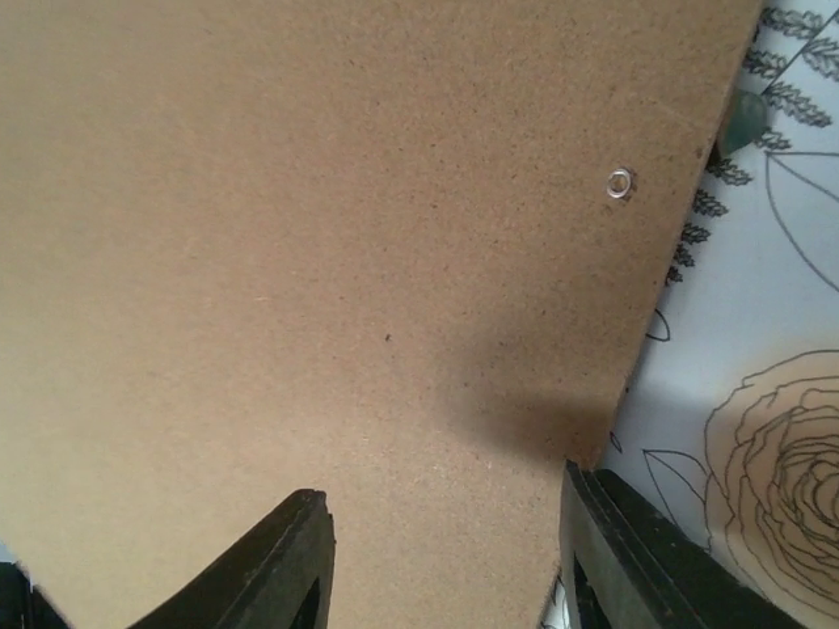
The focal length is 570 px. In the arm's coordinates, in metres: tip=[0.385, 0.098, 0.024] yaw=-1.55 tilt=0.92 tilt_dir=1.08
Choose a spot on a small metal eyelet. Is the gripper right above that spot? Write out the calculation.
Small metal eyelet: pixel (620, 184)
Where the gripper would land: (509, 499)
Error right in the image ≈ 0.024 m
Error up in the image ≈ 0.054 m
Image right, in the arm's axes = (cos(yaw), sin(yaw)) = (cos(-1.55), sin(-1.55)) = (0.021, -1.000)
Image up, in the arm's axes = (-sin(yaw), cos(yaw)) = (1.000, 0.021)
Move = error right × image right + error up × image up = 0.024 × (0.021, -1.000) + 0.054 × (1.000, 0.021) = (0.055, -0.023) m
Goal = tip + move = (0.385, 0.098) + (0.055, -0.023) = (0.440, 0.075) m
Length of the move = √(0.055² + (-0.023)²) = 0.060 m
Lined up (within 0.02 m)? 0.060 ≥ 0.02, so no
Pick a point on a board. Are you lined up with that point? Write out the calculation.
Board: pixel (274, 262)
Where the gripper would land: (509, 499)
Error right in the image ≈ -0.056 m
Error up in the image ≈ 0.046 m
Image right, in the arm's axes = (cos(yaw), sin(yaw)) = (cos(-1.55), sin(-1.55)) = (0.021, -1.000)
Image up, in the arm's axes = (-sin(yaw), cos(yaw)) = (1.000, 0.021)
Move = error right × image right + error up × image up = -0.056 × (0.021, -1.000) + 0.046 × (1.000, 0.021) = (0.045, 0.057) m
Goal = tip + move = (0.385, 0.098) + (0.045, 0.057) = (0.430, 0.155) m
Length of the move = √(0.045² + 0.057²) = 0.073 m
Lined up (within 0.02 m)? 0.073 ≥ 0.02, so no
